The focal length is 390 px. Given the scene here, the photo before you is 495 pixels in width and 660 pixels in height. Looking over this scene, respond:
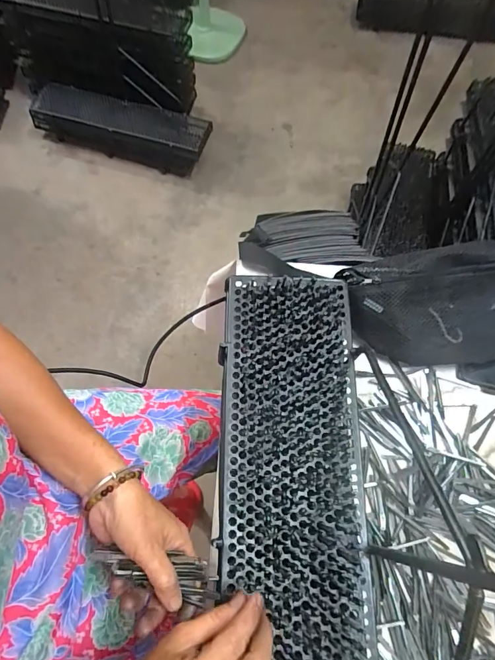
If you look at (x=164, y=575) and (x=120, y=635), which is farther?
(x=120, y=635)

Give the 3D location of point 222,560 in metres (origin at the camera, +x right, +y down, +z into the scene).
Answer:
(-0.025, 0.223, 0.341)

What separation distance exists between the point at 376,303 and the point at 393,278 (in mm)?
34

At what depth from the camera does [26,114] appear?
4.589ft

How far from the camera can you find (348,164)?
155.1cm

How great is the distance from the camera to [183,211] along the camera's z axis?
1.42m

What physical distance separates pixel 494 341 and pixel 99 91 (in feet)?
4.67

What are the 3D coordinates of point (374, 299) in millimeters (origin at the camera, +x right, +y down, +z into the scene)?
(156, -31, 512)

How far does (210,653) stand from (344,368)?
0.996 ft

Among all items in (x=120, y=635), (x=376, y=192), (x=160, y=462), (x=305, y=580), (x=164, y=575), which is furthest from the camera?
(x=376, y=192)

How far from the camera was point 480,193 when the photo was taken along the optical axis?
1013 mm

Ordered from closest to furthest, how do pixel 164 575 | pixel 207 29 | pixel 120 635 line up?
pixel 164 575, pixel 120 635, pixel 207 29

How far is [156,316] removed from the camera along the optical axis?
1.20 meters

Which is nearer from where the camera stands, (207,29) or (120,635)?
(120,635)

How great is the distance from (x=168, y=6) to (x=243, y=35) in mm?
645

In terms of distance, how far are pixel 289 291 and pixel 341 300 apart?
6.5 cm

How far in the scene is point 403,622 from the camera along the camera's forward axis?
38.6cm

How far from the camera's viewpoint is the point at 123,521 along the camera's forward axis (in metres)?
0.30

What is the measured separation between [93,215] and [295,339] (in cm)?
112.1

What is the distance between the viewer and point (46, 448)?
0.33m

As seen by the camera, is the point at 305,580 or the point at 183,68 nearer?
the point at 305,580

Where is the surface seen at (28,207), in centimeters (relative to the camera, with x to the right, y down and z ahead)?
(-76.8, -41.0, 136.1)

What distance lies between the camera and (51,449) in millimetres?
325
